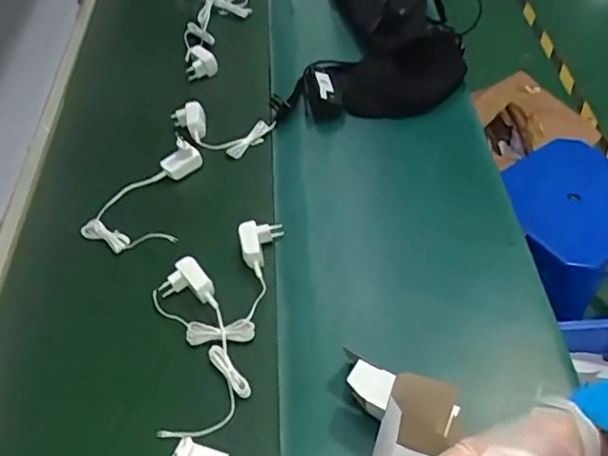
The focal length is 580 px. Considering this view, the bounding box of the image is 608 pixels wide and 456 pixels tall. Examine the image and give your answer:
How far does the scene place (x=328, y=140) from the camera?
3.340ft

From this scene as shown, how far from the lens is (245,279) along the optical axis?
787 millimetres

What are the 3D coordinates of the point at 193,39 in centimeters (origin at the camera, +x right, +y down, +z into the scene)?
(-23.9, -40.5, 124.3)

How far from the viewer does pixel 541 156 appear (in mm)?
1217

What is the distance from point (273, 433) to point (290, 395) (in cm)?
5.3

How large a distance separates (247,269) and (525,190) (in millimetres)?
660

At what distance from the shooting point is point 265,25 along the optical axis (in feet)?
4.190

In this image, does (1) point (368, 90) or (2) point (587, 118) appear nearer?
(1) point (368, 90)

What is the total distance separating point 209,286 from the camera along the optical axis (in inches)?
30.39

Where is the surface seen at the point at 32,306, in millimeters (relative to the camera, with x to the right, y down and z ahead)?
(-373, 108, 793)

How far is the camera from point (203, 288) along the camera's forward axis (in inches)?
30.21

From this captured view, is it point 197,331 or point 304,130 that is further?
point 304,130

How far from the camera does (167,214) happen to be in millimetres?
888

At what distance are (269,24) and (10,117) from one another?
57.6cm

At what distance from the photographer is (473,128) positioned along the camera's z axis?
37.45 inches

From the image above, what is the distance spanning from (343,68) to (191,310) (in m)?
0.505

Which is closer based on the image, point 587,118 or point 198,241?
point 198,241

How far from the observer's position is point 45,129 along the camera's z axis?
1.061m

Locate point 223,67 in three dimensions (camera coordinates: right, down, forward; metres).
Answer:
(-0.159, -0.318, 1.146)

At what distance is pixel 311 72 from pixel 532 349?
593 millimetres

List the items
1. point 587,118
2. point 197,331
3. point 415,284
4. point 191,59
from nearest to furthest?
point 197,331 → point 415,284 → point 191,59 → point 587,118

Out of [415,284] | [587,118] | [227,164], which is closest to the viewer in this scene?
[415,284]
